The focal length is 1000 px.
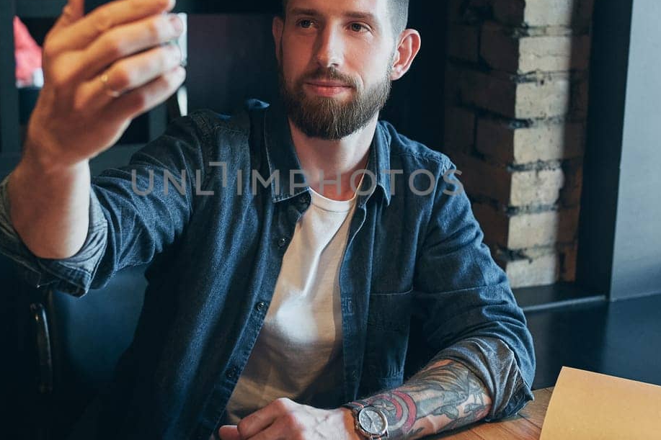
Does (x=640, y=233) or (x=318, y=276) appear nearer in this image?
(x=318, y=276)

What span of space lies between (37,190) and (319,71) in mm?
609

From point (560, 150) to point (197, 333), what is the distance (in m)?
1.12

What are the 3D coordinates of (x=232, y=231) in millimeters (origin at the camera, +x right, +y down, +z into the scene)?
(-156, 18, 1580)

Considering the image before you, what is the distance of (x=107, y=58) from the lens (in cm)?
88

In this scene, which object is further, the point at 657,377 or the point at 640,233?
the point at 640,233

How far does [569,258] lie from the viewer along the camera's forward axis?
7.92 ft

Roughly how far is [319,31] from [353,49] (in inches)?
2.5

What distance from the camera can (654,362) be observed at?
1.99 metres

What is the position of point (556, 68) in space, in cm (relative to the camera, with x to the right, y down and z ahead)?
(51, -34, 226)

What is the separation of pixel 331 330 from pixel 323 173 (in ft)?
0.87

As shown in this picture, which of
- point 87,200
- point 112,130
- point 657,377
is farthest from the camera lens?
point 657,377

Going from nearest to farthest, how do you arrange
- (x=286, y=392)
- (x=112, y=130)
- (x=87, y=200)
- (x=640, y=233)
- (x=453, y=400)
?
(x=112, y=130) → (x=87, y=200) → (x=453, y=400) → (x=286, y=392) → (x=640, y=233)

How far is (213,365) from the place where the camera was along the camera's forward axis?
156 centimetres

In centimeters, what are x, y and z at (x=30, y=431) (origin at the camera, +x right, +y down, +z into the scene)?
(-79, 55, 261)

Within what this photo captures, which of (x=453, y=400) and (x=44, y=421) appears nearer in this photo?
(x=453, y=400)

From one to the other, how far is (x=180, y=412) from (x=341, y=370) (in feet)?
0.87

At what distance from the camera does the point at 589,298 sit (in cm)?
232

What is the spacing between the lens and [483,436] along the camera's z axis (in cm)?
137

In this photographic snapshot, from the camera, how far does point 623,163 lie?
7.42 ft

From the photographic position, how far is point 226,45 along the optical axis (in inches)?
115

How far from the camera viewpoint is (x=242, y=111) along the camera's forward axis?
5.65ft

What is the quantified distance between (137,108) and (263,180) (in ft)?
2.32
